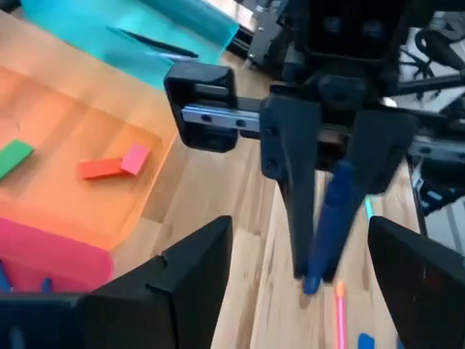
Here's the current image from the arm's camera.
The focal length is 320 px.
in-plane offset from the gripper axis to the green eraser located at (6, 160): Left: 274 mm; down: 32 mm
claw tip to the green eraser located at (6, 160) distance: 336 mm
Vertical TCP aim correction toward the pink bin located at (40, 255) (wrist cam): Down
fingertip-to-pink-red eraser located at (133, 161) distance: 313 mm
